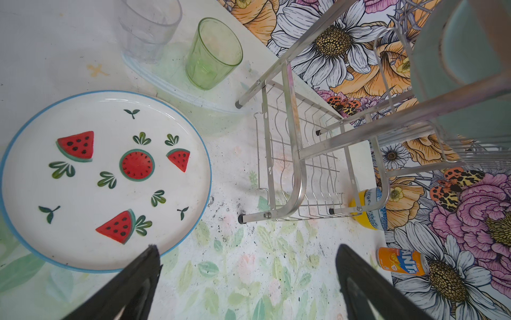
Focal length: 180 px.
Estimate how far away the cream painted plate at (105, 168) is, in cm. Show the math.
Real size ≈ 19.8 cm
Edge pixels: (105, 91), (105, 271)
Apparent size = 271 − 91 = 180 px
Depth = focal length × real size / apparent size = 180 × 19.8 / 180 = 19.8 cm
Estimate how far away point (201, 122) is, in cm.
33.8
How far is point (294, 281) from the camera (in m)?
0.369
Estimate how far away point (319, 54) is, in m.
0.571
